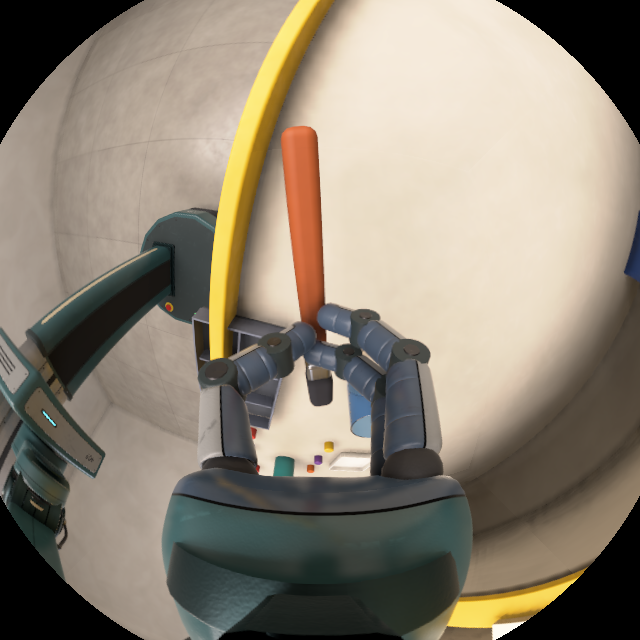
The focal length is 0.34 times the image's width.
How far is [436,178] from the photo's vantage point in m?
0.18

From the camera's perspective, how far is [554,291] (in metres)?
0.24

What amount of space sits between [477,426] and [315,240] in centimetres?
68.2

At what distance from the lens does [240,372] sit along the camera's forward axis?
0.08m

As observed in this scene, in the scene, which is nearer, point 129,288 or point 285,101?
point 285,101

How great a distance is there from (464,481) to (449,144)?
5.319ft

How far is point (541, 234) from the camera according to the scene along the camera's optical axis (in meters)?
0.19

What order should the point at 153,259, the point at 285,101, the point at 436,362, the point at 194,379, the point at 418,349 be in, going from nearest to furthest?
the point at 418,349 < the point at 285,101 < the point at 436,362 < the point at 153,259 < the point at 194,379

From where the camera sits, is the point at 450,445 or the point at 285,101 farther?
the point at 450,445

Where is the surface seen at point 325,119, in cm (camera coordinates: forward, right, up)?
(15.5, 0.5, 20.0)

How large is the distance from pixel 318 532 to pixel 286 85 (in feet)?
0.92

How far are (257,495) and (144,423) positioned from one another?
10.900ft

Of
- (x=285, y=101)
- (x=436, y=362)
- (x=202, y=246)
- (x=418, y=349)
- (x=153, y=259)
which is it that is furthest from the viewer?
(x=202, y=246)

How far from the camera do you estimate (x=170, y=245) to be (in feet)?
2.37

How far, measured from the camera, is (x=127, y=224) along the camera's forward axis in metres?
0.86

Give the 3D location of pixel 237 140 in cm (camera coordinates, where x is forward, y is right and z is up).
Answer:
(13.2, -6.9, 15.0)

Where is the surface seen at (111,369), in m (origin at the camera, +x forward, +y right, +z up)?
(1.561, -2.233, -0.530)

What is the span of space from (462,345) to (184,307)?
1.04 m

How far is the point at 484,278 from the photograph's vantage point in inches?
9.51

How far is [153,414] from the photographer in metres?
1.94

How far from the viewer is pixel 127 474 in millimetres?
1384

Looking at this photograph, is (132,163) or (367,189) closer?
(367,189)

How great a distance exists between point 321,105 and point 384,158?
0.09 metres
